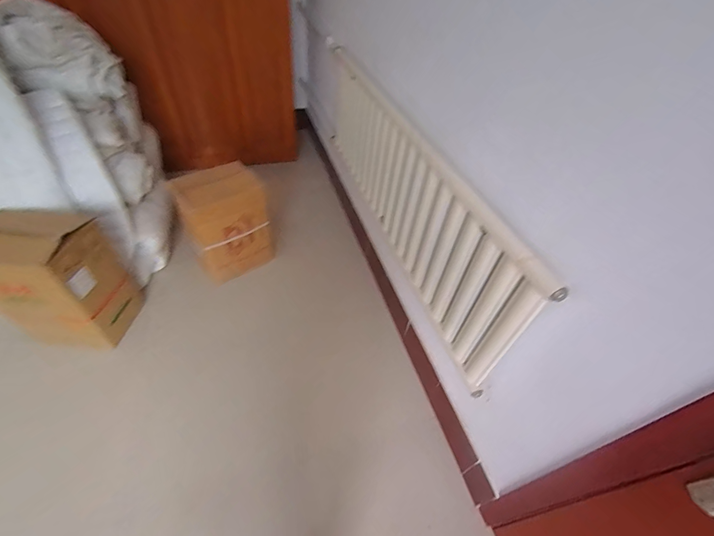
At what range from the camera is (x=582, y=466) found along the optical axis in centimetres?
77.9

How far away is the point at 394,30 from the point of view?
2.10m

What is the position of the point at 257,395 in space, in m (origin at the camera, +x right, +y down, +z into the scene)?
(-0.508, 0.650, 1.703)

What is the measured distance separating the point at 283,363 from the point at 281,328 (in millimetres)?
266

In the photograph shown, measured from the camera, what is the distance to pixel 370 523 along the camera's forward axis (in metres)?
1.29

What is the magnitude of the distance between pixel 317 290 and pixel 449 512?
1.41 meters

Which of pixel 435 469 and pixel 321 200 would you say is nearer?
pixel 435 469

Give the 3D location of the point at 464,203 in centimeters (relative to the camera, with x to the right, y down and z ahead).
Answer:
(32.2, -19.3, 100.1)

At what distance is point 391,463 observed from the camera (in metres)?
1.43

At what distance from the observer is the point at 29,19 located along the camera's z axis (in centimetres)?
147.4

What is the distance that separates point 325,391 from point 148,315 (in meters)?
1.07

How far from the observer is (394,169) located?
144.5 centimetres

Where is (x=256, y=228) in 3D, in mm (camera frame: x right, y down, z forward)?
(-546, -211, 1814)

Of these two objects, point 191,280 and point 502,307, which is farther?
point 191,280

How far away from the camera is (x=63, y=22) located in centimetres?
164.1

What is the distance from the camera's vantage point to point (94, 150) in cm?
160.0

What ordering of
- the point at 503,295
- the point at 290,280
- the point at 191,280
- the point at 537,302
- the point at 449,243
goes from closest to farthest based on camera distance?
1. the point at 537,302
2. the point at 503,295
3. the point at 449,243
4. the point at 191,280
5. the point at 290,280

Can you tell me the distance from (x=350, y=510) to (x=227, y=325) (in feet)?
3.89

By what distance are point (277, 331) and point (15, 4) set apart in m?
1.96

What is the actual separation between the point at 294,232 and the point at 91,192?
1.15 meters

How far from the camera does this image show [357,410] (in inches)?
62.93

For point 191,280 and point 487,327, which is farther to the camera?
point 191,280

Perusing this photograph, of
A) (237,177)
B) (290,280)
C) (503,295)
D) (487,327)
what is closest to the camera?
(503,295)
